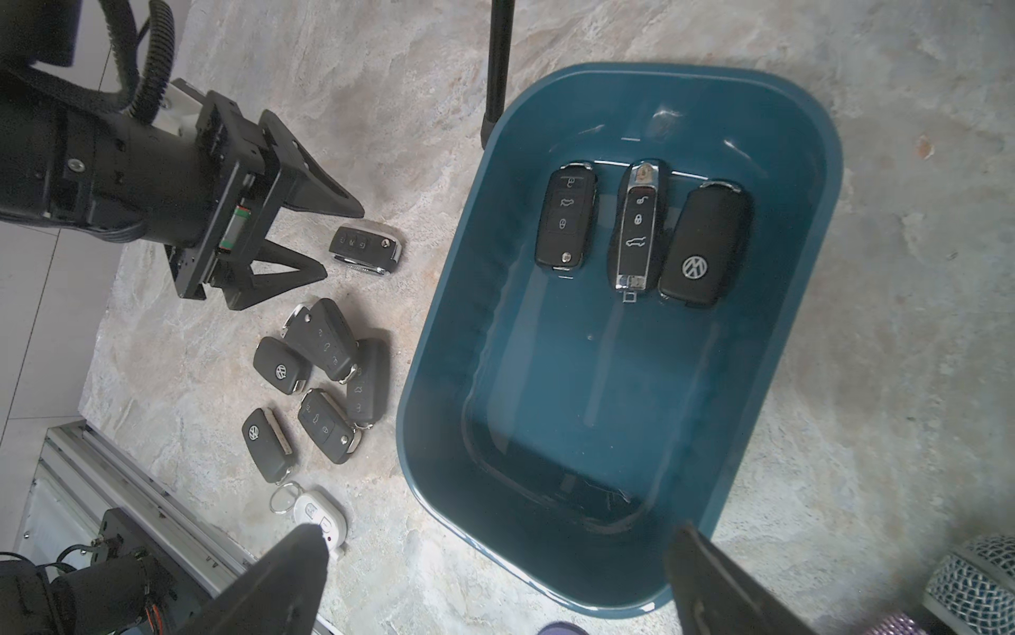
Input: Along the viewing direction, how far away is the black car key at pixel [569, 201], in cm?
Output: Depth: 23.6 cm.
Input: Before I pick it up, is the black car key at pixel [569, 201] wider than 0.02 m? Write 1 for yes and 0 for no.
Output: 1
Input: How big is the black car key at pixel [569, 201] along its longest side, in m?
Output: Around 0.070 m, longest side.
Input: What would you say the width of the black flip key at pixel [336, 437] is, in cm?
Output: Around 3.7 cm, I'd say.
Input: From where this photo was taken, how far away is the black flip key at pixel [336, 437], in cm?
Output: The depth is 30.0 cm.
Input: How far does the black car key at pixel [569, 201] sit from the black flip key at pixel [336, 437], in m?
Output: approx 0.253 m
